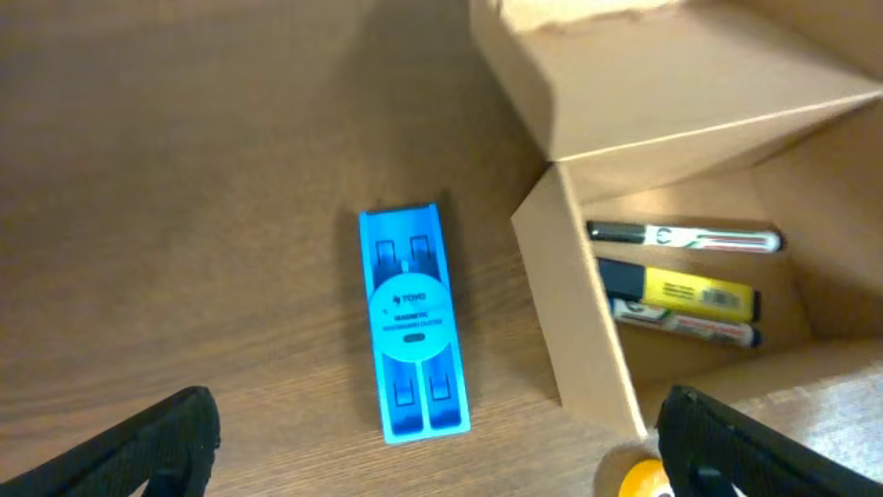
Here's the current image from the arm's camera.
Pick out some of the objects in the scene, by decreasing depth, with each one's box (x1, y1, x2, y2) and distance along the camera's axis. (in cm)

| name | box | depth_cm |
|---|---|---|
| whiteboard marker | [586, 221, 782, 253] | 30.2 |
| whiteboard marker | [610, 298, 762, 348] | 29.1 |
| blue whiteboard eraser | [360, 204, 470, 445] | 27.2 |
| cardboard box | [472, 0, 883, 436] | 22.3 |

